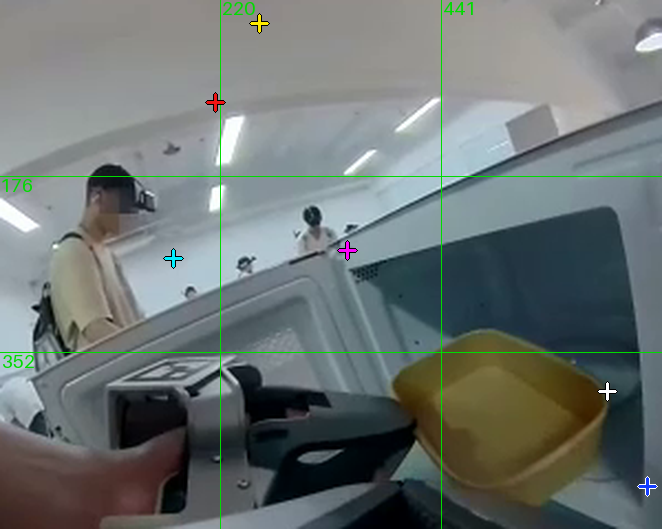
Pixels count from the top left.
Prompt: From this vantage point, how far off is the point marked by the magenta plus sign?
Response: 0.35 m

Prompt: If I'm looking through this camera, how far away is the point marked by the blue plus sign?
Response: 0.10 m

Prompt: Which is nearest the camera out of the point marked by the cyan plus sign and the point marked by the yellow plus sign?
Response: the point marked by the yellow plus sign

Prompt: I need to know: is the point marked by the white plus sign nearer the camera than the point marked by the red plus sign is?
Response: yes

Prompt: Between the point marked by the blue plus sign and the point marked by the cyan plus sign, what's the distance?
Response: 5.82 m

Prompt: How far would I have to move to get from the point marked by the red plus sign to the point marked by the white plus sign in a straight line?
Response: 2.34 m

